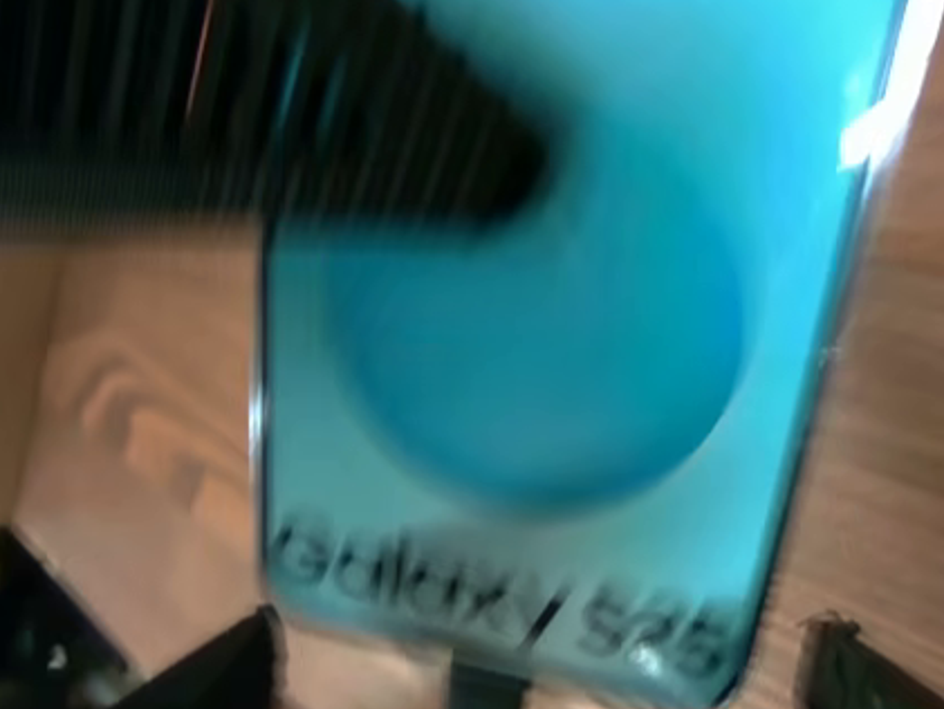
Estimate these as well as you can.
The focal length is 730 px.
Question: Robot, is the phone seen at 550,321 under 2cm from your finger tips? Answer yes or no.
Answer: no

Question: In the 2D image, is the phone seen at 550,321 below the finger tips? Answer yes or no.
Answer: no

